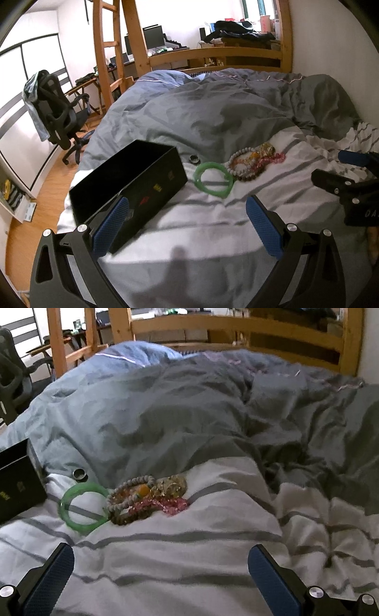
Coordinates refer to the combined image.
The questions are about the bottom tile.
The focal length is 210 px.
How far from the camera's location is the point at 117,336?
2.842ft

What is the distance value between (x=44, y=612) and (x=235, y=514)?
0.162 meters

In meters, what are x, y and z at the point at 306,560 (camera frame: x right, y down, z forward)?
(0.119, 0.092, 0.175)

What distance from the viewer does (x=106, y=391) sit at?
1.337ft

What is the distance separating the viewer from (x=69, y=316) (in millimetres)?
1762

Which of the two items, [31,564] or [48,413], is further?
[48,413]

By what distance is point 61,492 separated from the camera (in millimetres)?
269

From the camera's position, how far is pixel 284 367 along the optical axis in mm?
634

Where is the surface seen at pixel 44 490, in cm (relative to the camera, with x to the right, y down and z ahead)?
(-19.0, 3.3, 23.6)

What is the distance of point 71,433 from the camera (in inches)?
12.82

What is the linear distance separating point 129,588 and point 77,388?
0.523 meters

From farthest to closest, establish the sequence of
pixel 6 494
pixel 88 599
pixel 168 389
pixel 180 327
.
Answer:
1. pixel 180 327
2. pixel 168 389
3. pixel 6 494
4. pixel 88 599

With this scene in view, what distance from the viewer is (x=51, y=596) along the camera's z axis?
0.218 feet

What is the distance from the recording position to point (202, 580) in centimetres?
13.6

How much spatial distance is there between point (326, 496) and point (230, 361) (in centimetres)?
49.2

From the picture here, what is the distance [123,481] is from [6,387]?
1.440 m

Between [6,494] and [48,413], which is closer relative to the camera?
[6,494]
